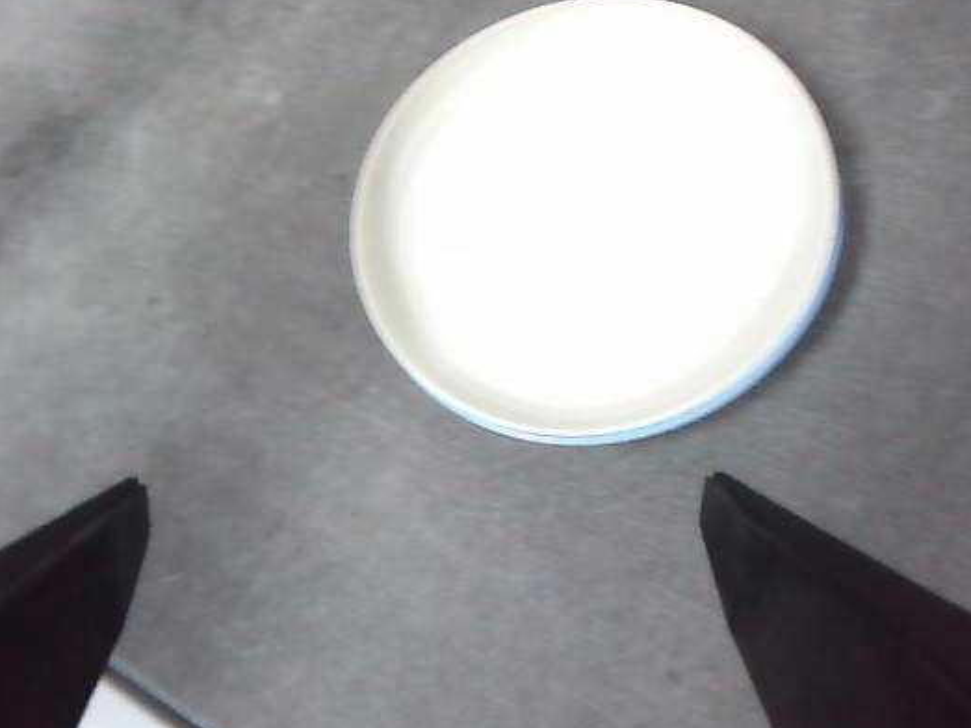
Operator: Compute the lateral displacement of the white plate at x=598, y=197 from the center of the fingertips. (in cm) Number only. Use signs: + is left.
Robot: -8.0
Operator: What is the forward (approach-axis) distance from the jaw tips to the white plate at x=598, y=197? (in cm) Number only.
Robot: 27.6
